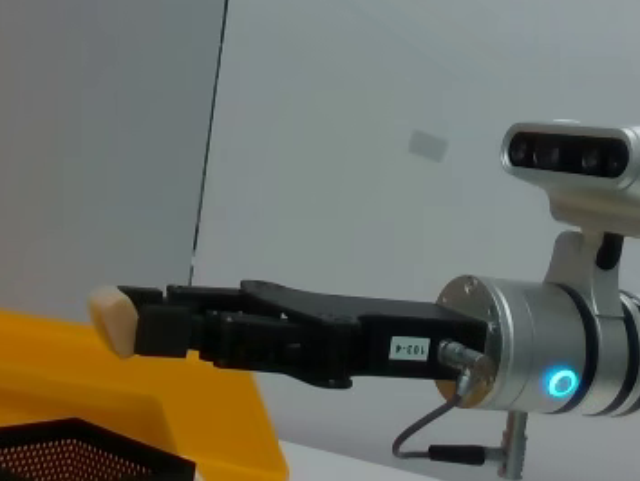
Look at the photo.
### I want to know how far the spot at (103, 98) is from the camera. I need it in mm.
815 mm

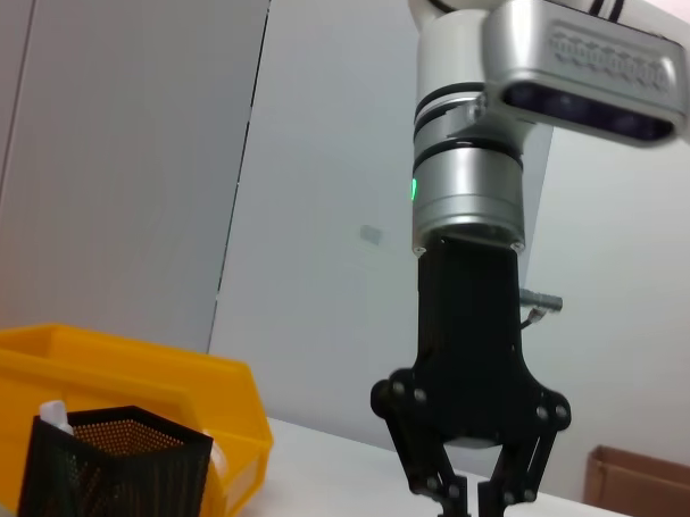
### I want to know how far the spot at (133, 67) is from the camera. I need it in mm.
702 mm

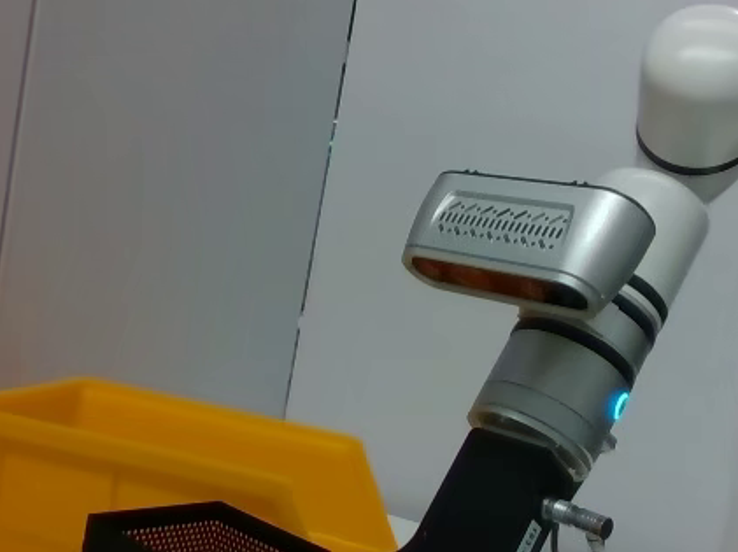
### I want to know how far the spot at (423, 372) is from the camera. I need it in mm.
956 mm

